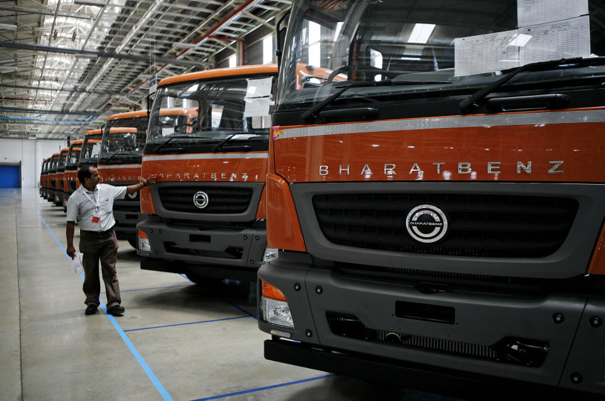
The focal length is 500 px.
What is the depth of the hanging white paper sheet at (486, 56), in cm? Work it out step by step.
Edges: (454, 57), (518, 48)
True size: about 29.8 cm
Size in the image = sqrt((518 - 454)^2 + (57 - 48)^2) = 65 px
Distance from the camera = focal length * true size / size in the image = 500 * 29.8 / 65 = 229.2 cm
